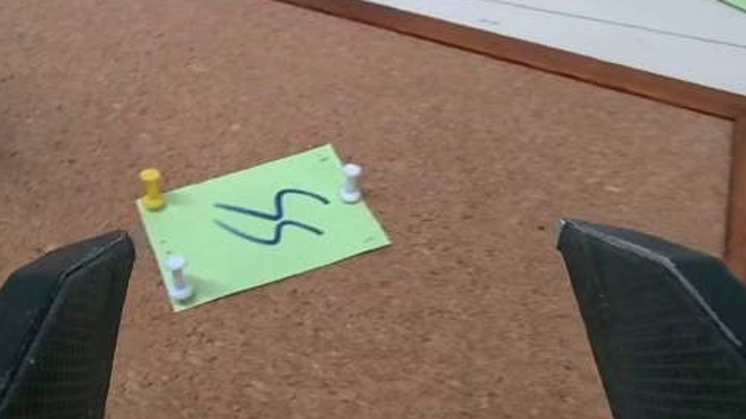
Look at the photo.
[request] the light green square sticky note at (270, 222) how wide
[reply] about 0.066 meters
